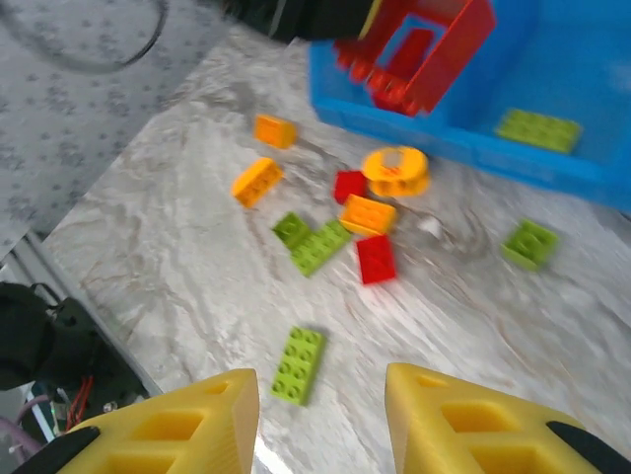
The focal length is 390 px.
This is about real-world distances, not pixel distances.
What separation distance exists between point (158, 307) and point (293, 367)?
8.15 inches

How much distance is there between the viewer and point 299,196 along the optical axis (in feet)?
1.495

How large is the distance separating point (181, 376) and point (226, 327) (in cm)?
6.8

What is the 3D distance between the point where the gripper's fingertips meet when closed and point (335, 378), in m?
0.266

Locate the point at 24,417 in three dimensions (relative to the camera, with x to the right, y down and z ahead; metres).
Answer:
(-0.354, 0.217, 0.461)

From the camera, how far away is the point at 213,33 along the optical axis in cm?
73.8

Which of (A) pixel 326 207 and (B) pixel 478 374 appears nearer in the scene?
(B) pixel 478 374

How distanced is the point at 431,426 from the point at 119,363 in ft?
1.488

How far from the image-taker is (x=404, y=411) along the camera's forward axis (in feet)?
0.246

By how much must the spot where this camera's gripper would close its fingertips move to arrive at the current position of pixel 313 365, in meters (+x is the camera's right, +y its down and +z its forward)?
(-0.004, 0.078, 0.247)

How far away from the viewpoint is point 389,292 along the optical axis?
36.1 cm

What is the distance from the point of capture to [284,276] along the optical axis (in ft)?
1.353

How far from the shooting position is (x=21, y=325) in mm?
360

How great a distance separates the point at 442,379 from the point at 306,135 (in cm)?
44.9

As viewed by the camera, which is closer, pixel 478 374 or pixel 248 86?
pixel 478 374

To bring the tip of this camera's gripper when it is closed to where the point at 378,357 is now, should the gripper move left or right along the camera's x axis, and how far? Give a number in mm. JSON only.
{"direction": "right", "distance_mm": 53}

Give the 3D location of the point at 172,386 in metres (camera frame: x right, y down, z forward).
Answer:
(-0.152, 0.156, 0.401)

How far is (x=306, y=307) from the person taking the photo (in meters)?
0.386

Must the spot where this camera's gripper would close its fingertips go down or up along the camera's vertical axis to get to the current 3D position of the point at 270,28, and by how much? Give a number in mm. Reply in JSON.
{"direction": "up", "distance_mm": 116}

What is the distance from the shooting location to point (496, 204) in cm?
36.1

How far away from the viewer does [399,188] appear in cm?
39.3

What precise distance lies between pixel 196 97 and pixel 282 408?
0.510 m

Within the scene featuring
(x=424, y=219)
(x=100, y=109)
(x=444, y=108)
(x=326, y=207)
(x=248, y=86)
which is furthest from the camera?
(x=100, y=109)

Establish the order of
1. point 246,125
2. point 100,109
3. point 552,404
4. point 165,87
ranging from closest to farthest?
1. point 552,404
2. point 246,125
3. point 100,109
4. point 165,87

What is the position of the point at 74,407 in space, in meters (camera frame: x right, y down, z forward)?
(-0.263, 0.184, 0.414)

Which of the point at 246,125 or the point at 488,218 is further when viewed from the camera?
the point at 246,125

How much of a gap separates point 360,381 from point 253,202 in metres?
0.248
